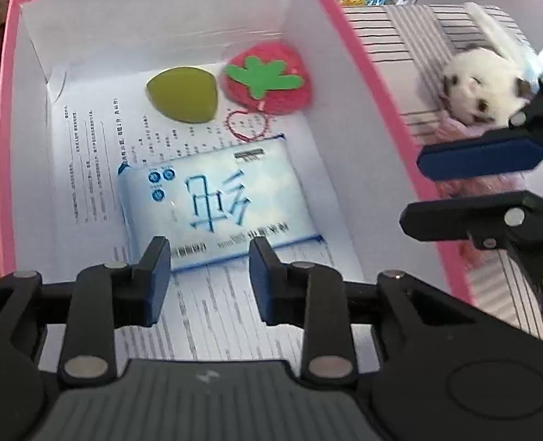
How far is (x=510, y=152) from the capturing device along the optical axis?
14.2cm

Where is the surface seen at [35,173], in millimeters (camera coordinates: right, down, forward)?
(-140, -25, 220)

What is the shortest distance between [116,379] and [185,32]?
10.97 inches

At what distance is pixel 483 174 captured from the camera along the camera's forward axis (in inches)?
6.08

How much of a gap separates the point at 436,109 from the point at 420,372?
0.352m

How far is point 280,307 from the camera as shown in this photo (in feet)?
0.368

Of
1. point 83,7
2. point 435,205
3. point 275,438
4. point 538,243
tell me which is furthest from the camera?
point 83,7

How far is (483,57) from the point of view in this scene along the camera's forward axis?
0.992 ft

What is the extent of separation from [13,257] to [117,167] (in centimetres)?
13.8

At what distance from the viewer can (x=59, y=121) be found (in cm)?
28.4

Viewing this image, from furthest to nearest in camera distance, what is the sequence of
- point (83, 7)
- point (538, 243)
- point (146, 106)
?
point (146, 106) → point (83, 7) → point (538, 243)

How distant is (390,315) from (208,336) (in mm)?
191

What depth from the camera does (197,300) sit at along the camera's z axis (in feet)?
0.875

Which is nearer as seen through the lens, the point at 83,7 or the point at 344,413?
the point at 344,413

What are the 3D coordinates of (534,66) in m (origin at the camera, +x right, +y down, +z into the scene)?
(0.272, -0.137, 0.336)

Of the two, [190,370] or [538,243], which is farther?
[538,243]

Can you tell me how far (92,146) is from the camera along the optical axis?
0.285 metres

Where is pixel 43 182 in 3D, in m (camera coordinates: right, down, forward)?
(-0.144, -0.021, 0.235)

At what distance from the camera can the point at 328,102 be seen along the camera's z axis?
280 mm

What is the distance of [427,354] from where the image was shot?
0.069 metres

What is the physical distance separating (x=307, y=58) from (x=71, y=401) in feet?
0.936

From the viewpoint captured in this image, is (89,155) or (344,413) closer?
(344,413)

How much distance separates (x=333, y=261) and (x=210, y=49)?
7.38 inches
